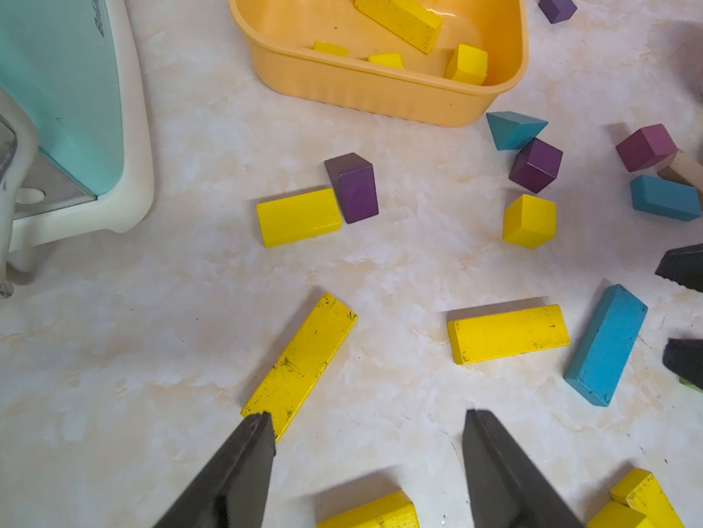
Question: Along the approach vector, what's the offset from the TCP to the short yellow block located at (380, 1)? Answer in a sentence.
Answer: In the pointing direction, the distance still to close between the jaws and the short yellow block located at (380, 1) is 34 centimeters.

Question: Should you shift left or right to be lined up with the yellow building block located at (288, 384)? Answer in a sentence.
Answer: Relative to the gripper, the yellow building block located at (288, 384) is on the left.

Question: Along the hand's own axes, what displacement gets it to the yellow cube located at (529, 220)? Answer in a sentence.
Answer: In the end effector's own frame, reaching the yellow cube located at (529, 220) takes a move of 13 centimeters right, 3 centimeters down and 20 centimeters forward.

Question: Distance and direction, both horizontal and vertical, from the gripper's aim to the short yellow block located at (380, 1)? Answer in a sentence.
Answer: Lining up the fingers on the short yellow block located at (380, 1) means moving them 1 centimeter right and 12 centimeters up.

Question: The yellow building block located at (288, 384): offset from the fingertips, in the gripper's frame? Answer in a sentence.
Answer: The TCP reaches the yellow building block located at (288, 384) after a tool-frame translation of 5 centimeters left, 10 centimeters down and 10 centimeters forward.

